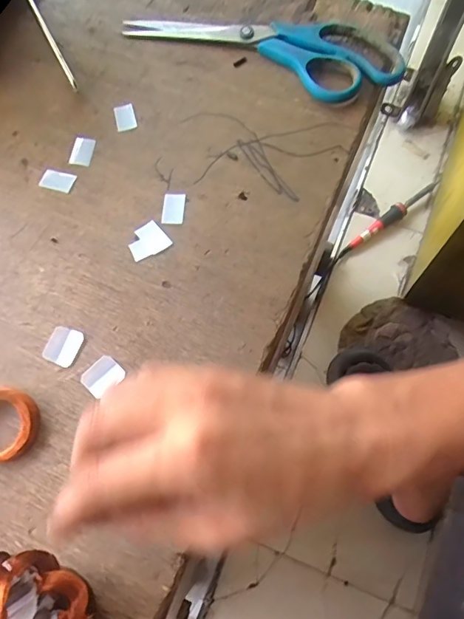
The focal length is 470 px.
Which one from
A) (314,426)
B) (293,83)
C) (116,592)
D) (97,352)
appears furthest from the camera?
(293,83)

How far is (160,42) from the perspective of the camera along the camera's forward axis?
40.2 centimetres

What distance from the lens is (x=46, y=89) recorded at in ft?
1.246

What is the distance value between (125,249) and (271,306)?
0.111 metres

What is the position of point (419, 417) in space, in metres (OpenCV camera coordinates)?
(0.089, 0.052, 0.222)

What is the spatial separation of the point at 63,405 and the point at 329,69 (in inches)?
12.78

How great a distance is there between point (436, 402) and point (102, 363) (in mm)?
197

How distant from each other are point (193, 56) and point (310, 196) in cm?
16.7

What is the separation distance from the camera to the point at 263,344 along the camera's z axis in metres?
0.302

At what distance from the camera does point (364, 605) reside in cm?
67.0

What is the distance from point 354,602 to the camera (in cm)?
67.1

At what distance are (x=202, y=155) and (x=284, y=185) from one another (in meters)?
0.068

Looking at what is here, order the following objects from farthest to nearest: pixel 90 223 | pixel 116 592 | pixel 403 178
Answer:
pixel 403 178 > pixel 90 223 > pixel 116 592

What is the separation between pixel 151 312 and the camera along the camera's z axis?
0.314 meters

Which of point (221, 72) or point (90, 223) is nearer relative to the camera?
point (90, 223)

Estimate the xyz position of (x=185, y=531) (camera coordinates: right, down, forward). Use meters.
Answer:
(-0.020, 0.096, 0.201)

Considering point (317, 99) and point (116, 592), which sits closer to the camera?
point (116, 592)

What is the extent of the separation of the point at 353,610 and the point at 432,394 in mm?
586

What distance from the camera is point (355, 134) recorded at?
0.359 m

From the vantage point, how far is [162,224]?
1.106ft

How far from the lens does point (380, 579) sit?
2.229 feet

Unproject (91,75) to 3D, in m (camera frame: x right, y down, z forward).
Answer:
(-0.118, -0.196, 0.390)

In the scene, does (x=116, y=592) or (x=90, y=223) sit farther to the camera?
(x=90, y=223)
